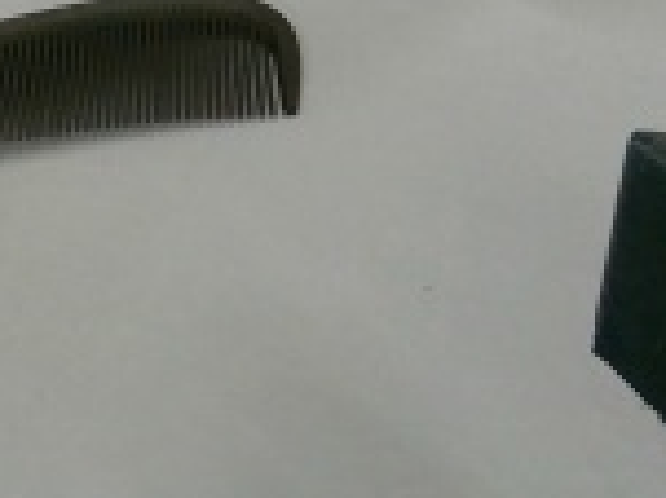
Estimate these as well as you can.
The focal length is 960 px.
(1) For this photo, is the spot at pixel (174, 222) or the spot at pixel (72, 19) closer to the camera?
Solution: spot at pixel (174, 222)
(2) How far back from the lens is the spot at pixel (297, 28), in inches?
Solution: 10.4
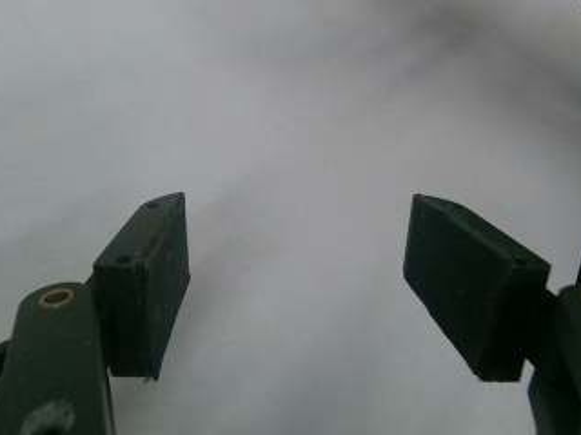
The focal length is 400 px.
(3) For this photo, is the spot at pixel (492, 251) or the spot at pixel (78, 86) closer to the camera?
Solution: spot at pixel (492, 251)
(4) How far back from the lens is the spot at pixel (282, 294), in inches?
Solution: 5.9
